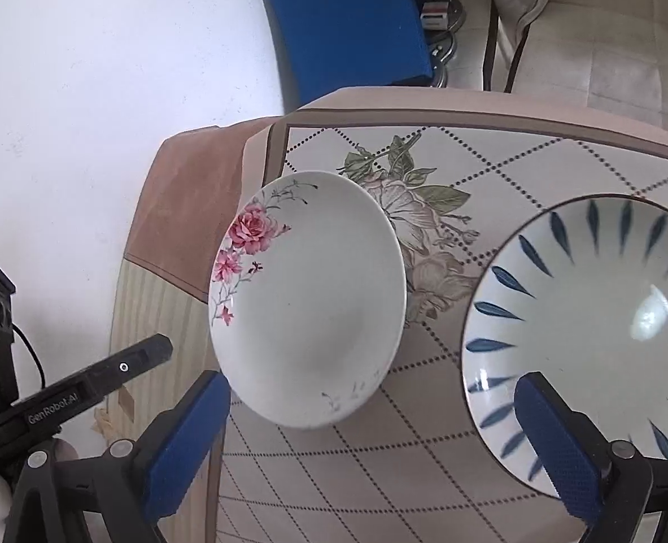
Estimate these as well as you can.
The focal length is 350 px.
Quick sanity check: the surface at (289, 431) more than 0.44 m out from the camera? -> Nope.
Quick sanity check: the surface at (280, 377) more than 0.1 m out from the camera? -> Yep.
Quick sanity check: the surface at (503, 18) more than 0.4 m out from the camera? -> Yep.
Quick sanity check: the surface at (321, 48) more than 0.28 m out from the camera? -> Yep.
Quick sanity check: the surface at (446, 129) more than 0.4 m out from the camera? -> Nope.
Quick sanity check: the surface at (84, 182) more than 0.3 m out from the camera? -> Yep.
